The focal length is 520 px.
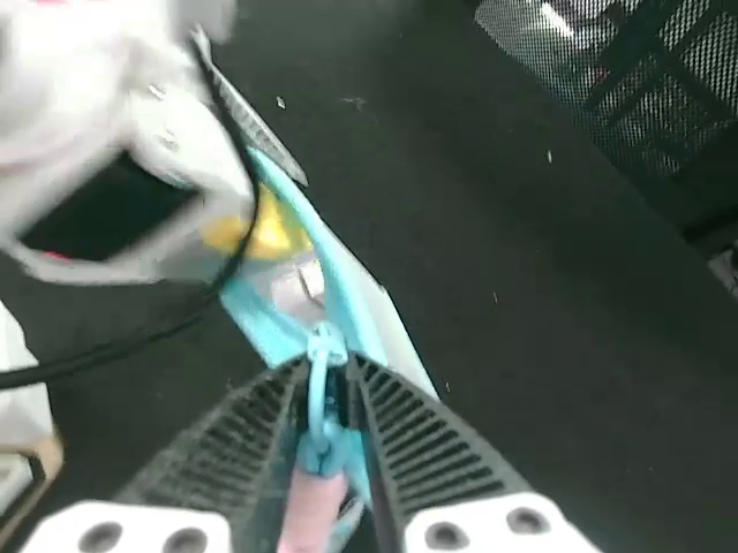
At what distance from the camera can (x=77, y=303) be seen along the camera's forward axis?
12.12 inches

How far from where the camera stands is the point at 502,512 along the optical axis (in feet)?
0.251

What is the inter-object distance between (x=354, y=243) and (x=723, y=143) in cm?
33.9

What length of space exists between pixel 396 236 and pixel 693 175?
0.308 m

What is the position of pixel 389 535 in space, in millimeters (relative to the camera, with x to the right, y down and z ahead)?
(4, 42, 83)

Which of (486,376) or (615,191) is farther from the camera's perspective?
(615,191)

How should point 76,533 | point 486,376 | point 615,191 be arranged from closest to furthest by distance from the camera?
point 76,533, point 486,376, point 615,191

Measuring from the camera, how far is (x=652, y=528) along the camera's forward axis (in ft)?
1.095

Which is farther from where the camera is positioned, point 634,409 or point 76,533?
point 634,409

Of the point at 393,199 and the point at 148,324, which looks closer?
the point at 148,324

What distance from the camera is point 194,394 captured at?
0.302m

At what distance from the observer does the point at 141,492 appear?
0.263 ft

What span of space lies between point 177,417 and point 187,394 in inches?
0.54

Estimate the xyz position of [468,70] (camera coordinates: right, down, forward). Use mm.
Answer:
(99, -185, 489)

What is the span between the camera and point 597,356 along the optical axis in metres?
0.382

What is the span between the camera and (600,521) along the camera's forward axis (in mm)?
328

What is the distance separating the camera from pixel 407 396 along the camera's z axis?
4.29 inches

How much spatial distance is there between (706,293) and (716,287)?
0.015m

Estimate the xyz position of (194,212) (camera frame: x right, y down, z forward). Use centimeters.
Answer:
(-4.1, -1.4, 12.8)

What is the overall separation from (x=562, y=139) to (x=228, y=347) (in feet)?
1.146

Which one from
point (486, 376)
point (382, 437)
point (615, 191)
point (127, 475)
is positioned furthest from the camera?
point (615, 191)

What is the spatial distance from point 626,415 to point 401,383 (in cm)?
31.8

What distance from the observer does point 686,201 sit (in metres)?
0.504
